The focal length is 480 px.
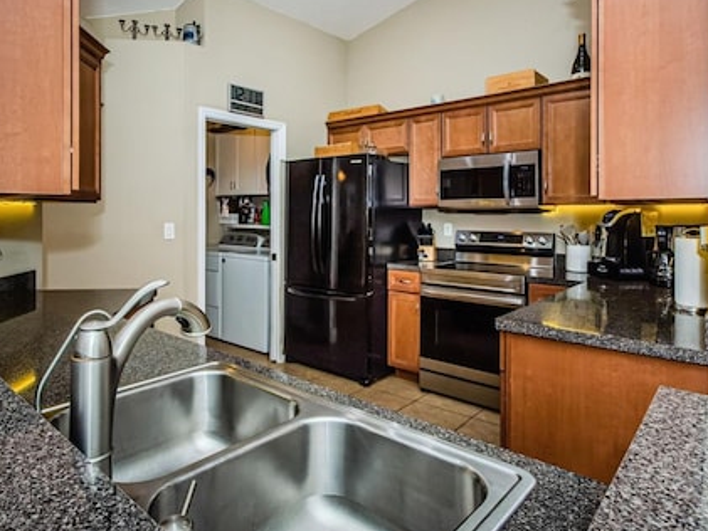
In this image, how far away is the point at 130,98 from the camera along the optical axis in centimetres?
323

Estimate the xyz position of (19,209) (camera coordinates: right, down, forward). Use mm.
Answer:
(-1709, -288, 2307)

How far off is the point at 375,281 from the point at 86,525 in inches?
128

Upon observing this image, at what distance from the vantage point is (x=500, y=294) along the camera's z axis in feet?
10.7

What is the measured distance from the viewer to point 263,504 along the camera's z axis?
3.25 feet

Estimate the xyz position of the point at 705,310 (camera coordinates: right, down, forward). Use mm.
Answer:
(1411, 172, 2045)

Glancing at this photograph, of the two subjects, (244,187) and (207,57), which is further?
(244,187)

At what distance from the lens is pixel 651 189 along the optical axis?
202cm

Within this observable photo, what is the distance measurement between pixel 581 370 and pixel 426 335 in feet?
5.96

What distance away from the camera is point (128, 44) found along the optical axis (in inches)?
126

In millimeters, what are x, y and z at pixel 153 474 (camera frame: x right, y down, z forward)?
(-508, 524, 1207)

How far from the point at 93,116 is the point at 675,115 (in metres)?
2.56

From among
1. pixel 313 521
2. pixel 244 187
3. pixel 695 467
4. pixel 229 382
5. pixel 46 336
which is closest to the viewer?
pixel 695 467

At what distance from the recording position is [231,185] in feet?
16.3

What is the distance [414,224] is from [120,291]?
2.43m

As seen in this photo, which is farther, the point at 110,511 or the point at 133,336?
the point at 133,336

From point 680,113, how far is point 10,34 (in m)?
2.37

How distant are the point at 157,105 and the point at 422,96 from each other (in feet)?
7.48

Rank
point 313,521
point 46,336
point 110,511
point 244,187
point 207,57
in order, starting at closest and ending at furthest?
point 110,511
point 313,521
point 46,336
point 207,57
point 244,187

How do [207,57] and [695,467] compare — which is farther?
[207,57]

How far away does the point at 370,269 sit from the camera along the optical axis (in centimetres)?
370

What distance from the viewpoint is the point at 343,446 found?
106 cm

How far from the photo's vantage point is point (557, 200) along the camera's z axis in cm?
327
